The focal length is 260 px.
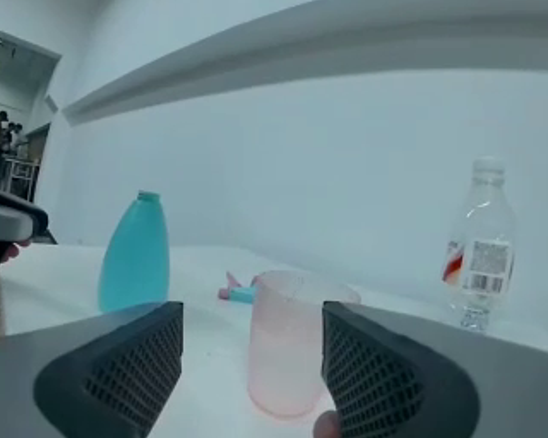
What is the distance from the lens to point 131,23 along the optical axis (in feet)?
4.18

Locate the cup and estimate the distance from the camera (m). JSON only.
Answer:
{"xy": [283, 343], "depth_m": 0.156}

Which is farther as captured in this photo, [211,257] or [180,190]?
[180,190]

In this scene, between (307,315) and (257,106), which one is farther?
(257,106)

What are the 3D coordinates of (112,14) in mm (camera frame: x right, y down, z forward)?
(-1438, -1801, 1611)

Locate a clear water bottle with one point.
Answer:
(480, 248)

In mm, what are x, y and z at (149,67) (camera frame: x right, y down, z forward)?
(-628, -761, 1084)

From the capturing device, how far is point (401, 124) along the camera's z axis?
0.58 meters

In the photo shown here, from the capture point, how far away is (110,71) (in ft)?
4.42

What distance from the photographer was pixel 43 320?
0.19 meters

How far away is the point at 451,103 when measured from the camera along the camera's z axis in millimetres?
518

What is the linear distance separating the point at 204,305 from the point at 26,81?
5.88 meters

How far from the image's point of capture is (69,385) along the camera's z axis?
0.04m

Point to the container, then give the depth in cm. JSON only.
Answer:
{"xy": [136, 252], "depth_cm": 24.5}

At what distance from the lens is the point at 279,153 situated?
2.545ft

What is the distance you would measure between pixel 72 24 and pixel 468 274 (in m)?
3.85

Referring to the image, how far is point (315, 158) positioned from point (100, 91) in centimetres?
175.4

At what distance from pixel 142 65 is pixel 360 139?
3.761ft

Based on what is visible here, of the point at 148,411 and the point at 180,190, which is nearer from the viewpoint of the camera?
the point at 148,411

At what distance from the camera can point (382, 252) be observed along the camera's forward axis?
0.60 metres
